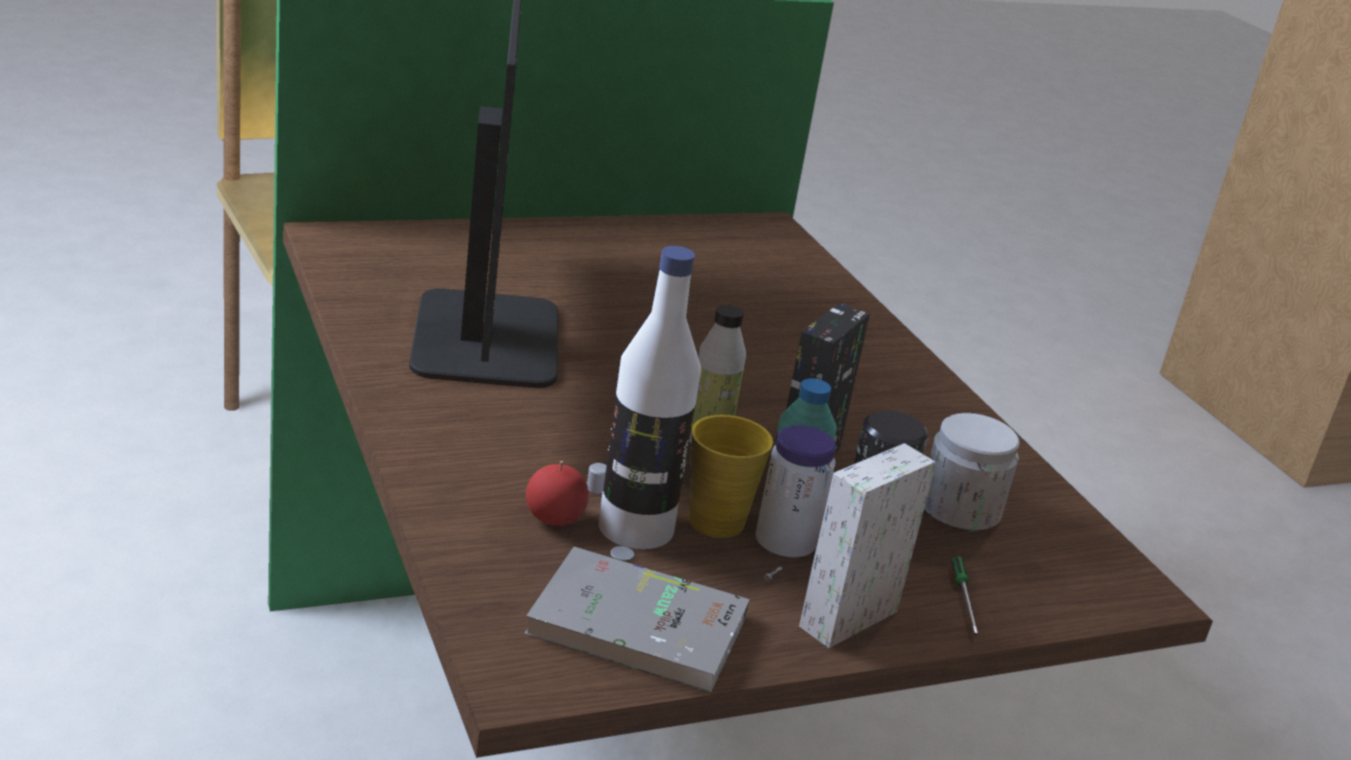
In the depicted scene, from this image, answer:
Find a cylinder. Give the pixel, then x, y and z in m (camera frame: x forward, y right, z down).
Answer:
[596,477], at (1.552, -0.080, 0.100)

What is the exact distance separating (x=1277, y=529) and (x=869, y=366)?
1466 millimetres

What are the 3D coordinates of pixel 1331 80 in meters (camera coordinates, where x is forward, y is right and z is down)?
(3.013, 1.299, -0.594)

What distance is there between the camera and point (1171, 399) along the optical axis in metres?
3.424

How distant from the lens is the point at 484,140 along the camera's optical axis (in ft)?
5.491

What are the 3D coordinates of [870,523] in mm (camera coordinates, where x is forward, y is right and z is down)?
(1340, 172, 126)

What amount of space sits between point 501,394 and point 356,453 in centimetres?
61.6

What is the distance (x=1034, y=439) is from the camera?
124.82 inches

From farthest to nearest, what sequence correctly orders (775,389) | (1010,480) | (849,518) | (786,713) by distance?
(786,713), (775,389), (1010,480), (849,518)

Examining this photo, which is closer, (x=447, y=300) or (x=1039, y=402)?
(x=447, y=300)

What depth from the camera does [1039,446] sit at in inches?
123.92

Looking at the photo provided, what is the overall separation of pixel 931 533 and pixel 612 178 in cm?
83.0

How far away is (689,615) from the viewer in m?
1.370

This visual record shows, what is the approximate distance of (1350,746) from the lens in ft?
7.936

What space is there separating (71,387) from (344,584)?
2.690ft

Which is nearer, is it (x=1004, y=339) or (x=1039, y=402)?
(x=1039, y=402)

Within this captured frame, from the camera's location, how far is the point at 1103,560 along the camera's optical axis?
1585 millimetres

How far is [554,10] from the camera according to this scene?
2025 millimetres

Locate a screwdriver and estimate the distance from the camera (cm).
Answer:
(963,583), 149.8 cm
